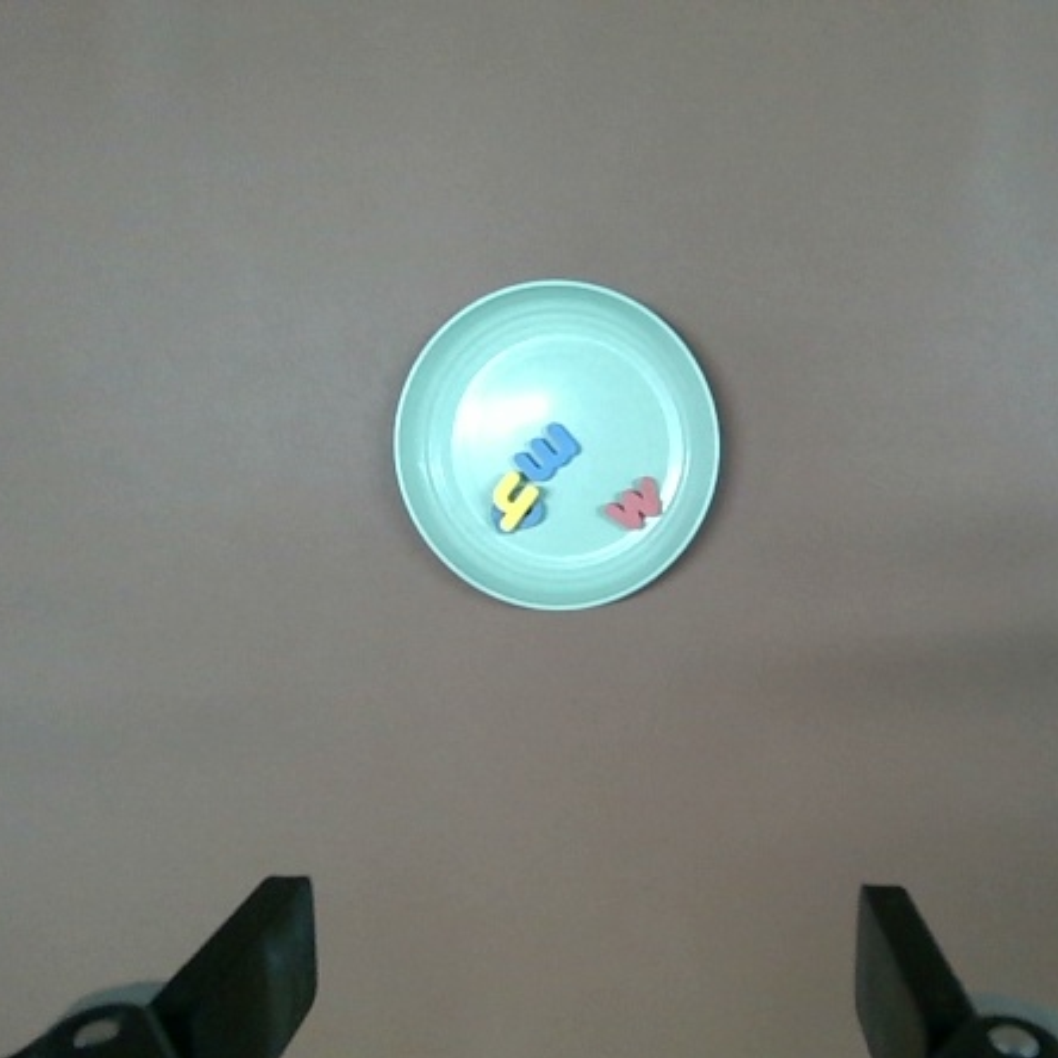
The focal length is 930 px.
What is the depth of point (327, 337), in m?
0.583
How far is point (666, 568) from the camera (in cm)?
57.1
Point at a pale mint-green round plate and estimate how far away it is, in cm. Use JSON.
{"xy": [539, 356], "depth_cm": 57.5}
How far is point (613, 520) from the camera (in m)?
0.587
